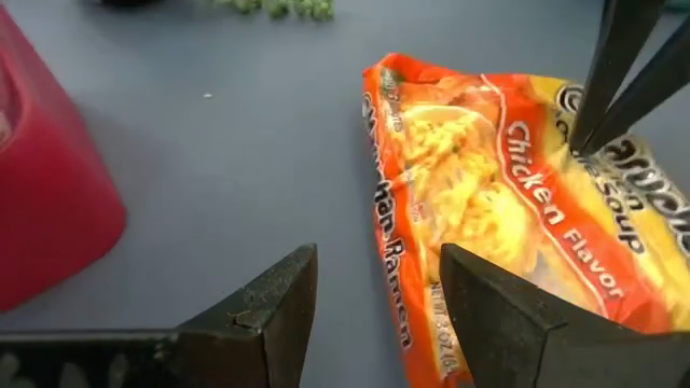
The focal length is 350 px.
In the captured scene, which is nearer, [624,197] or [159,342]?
[159,342]

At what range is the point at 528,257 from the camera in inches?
4.86

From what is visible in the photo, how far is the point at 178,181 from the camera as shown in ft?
0.520

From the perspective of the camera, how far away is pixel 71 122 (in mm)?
140

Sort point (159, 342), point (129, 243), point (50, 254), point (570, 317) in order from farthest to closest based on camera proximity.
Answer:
point (129, 243) > point (50, 254) > point (570, 317) > point (159, 342)

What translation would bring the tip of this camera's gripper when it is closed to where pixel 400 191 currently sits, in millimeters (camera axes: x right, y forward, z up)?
(10, 25, 21)

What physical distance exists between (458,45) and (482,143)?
9.6 cm

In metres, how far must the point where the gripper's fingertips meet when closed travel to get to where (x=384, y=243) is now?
0.024

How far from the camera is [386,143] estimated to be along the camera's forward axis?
146 mm

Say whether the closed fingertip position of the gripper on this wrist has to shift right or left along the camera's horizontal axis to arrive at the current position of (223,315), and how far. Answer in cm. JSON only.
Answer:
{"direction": "left", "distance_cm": 3.3}

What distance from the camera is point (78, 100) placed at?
180 millimetres

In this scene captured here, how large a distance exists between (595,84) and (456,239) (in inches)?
3.22

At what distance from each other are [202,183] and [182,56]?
89 millimetres

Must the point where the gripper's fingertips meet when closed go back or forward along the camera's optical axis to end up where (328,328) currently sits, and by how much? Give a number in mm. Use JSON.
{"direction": "forward", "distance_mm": 21}

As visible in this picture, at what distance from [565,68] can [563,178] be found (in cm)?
10.3

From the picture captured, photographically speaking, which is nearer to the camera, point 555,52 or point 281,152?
point 281,152

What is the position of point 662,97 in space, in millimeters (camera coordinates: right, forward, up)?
(113, 125, 36)

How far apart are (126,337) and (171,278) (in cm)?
11.4

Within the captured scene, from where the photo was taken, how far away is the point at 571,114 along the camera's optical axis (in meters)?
0.146

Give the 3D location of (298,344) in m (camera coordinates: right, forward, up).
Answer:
(-0.012, 0.081, -0.034)

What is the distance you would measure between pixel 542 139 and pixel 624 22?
0.047 meters

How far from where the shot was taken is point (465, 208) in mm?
131

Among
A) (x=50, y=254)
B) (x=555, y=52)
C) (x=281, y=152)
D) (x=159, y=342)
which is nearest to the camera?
(x=159, y=342)

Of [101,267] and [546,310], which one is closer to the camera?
[546,310]

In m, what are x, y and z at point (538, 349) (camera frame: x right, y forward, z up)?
(0.033, 0.060, -0.026)

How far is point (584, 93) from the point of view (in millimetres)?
138

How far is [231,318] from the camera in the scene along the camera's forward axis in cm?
6.1
